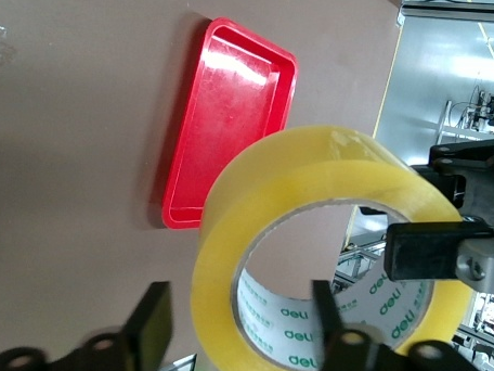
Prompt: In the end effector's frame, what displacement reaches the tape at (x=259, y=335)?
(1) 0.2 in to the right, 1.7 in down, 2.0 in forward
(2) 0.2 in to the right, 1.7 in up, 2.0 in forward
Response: 1

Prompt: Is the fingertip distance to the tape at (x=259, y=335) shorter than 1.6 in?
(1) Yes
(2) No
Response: 2

